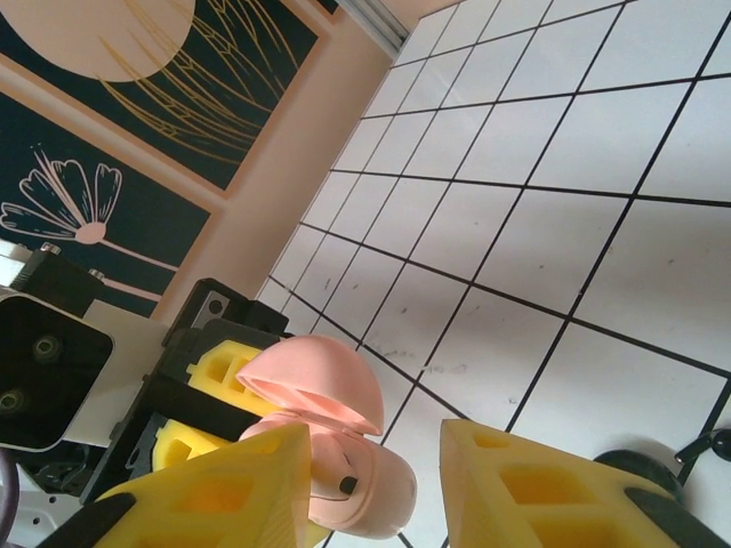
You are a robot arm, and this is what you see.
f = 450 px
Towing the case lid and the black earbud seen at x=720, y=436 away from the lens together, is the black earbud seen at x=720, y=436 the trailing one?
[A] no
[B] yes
A
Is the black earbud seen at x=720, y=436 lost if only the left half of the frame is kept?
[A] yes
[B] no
A
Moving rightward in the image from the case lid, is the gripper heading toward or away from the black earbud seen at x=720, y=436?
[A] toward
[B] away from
A
